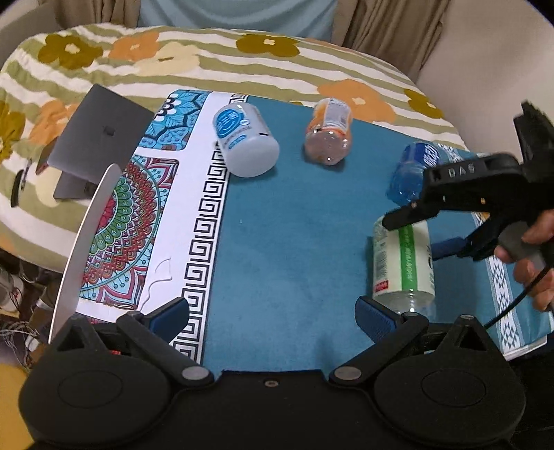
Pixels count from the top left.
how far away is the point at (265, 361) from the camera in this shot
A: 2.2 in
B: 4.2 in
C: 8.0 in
C
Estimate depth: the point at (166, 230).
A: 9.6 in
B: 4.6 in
A
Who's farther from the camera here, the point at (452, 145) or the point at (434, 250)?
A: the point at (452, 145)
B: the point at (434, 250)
A
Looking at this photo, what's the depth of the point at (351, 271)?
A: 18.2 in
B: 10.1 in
B
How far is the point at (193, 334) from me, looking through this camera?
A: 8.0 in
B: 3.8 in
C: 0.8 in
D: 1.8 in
A
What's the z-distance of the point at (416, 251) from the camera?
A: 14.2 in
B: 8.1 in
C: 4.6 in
B
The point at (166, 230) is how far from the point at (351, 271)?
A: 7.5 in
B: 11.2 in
A
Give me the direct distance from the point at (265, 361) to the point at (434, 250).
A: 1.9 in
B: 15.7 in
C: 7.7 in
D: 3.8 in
C
